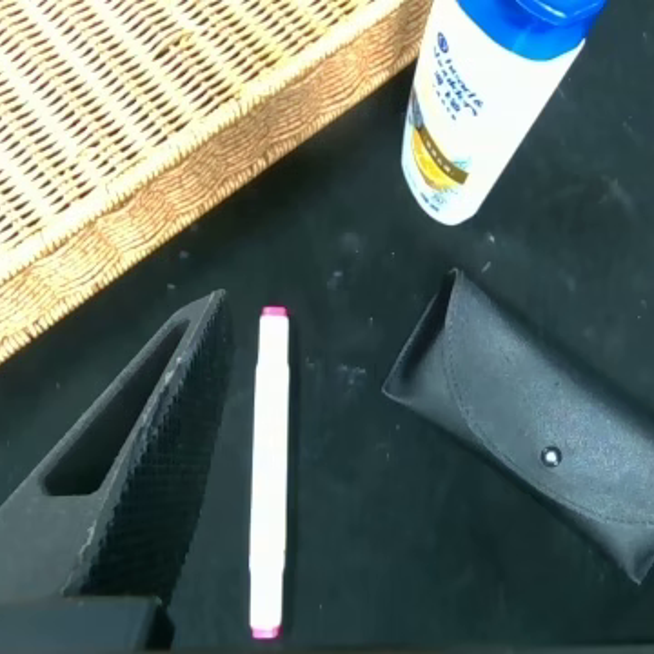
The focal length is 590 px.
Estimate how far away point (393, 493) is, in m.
0.290
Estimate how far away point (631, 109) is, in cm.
35.0
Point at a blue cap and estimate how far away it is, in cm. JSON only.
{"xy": [536, 28], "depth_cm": 17.0}
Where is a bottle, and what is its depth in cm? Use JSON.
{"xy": [500, 44], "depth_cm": 18.0}
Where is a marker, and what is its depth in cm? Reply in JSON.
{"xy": [271, 393], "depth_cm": 28.5}
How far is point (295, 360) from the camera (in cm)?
29.8
